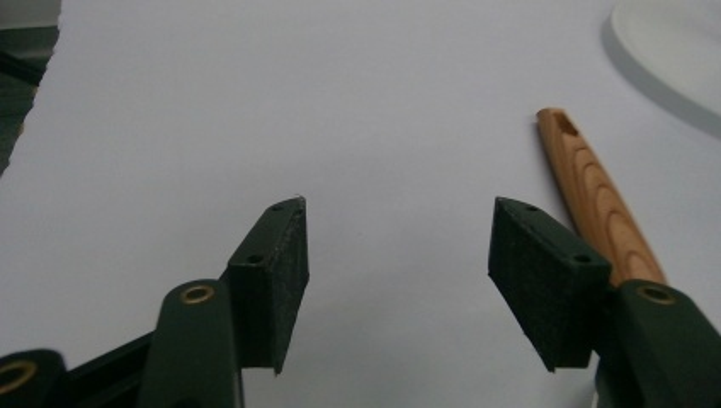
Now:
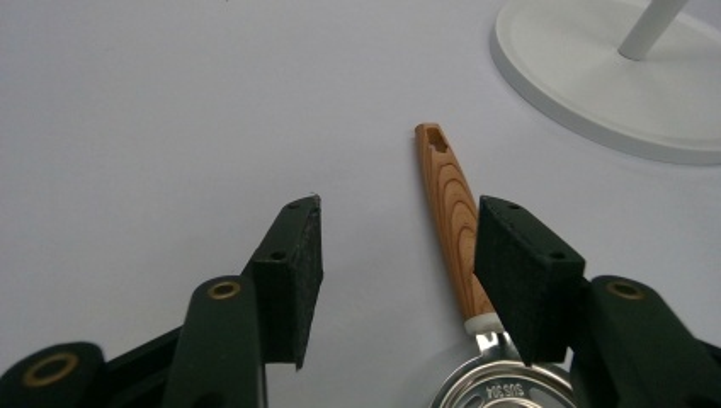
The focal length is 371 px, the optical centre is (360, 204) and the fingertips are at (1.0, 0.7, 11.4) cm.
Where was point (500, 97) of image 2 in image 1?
[621, 92]
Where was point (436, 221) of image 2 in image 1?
[573, 205]
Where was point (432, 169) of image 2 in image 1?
[566, 152]
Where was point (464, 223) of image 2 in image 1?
[611, 208]
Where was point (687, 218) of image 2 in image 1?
out of view
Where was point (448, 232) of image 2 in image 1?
[592, 214]
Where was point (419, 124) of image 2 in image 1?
[542, 109]
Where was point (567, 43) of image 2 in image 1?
[688, 43]
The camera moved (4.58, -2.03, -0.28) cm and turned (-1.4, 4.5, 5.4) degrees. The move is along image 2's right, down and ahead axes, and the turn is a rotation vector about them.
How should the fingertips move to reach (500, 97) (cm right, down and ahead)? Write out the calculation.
Same point in image 1: (621, 92)
Lens distortion: small
Corrected for the turn = (621, 92) rotated by (1.4, -4.5, -5.4) degrees = (570, 66)
Parallax in x = 570 - 500 = 70 px
Pixels from centre = 570 - 360 = 210 px
Depth = (focal length * move right - pixels from centre * move ahead) / parallax = (371 * 4.58 - 210 * (-0.28)) / 70 = (1699.18 - (-58.8)) / 70 = 1757.98 / 70 = 25.1 cm
Right of the camera = (x - centre x) * depth / focal length = (500 - 360) * 25.1 / 371 = 9.5 cm
Down from the camera = (y - centre y) * depth / focal length = (97 - 204) * 25.1 / 371 = -7.2 cm
From the fingertips = (right, down, depth) - fingertips = (9.5, -7.2, 25.1) - (1.0, 0.7, 11.4) = (8.5, -7.9, 13.7) cm
Between the fingers? no
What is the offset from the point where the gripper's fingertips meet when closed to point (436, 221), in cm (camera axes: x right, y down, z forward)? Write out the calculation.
Same point in image 1: (573, 205)
Lens distortion: small
Corrected for the turn = (573, 205) rotated by (1.4, -4.5, -5.4) degrees = (535, 178)
Parallax in x = 535 - 436 = 99 px
Pixels from centre = 535 - 360 = 175 px
Depth = (focal length * move right - pixels from centre * move ahead) / parallax = (371 * 4.58 - 175 * (-0.28)) / 99 = (1699.18 - (-49)) / 99 = 1748.18 / 99 = 17.7 cm
Right of the camera = (x - centre x) * depth / focal length = (436 - 360) * 17.7 / 371 = 3.6 cm
Down from the camera = (y - centre y) * depth / focal length = (221 - 204) * 17.7 / 371 = 0.8 cm
From the fingertips = (right, down, depth) - fingertips = (3.6, 0.8, 17.7) - (1.0, 0.7, 11.4) = (2.6, 0.1, 6.3) cm
Between the fingers? no
